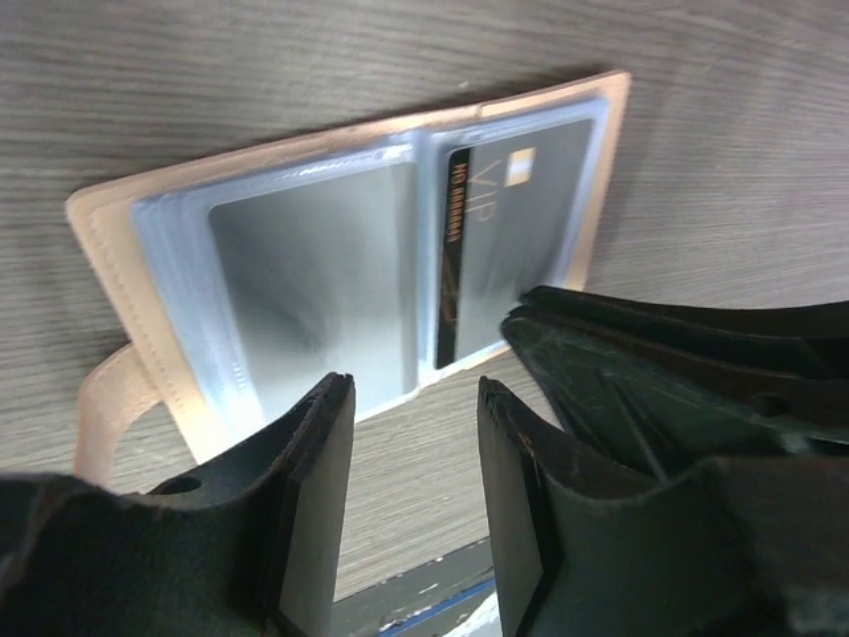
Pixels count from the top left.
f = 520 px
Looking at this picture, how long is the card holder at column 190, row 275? Roughly 0.158 metres.
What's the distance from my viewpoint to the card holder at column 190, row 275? Roughly 0.124 metres.
